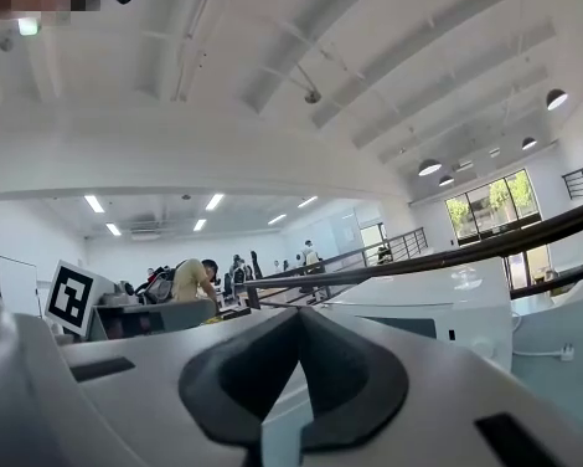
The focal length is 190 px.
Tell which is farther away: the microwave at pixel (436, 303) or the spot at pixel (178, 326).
The microwave at pixel (436, 303)
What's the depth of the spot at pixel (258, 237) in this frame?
Approximately 5.82 m
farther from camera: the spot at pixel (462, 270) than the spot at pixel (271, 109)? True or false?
False
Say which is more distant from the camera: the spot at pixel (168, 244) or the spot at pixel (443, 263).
The spot at pixel (168, 244)
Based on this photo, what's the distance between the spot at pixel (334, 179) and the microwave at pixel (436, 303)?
Approximately 3.67 m
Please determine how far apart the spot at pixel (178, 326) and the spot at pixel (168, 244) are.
Approximately 6.19 m
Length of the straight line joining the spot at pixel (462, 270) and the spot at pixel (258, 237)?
Approximately 5.62 m
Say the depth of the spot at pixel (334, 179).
Approximately 3.69 m
